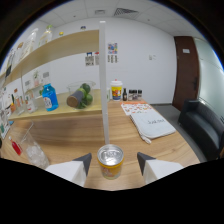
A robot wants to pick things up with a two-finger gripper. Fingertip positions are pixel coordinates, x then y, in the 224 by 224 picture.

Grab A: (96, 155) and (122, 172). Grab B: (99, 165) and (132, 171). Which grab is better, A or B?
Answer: A

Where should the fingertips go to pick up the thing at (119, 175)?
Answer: [[93, 161], [127, 160]]

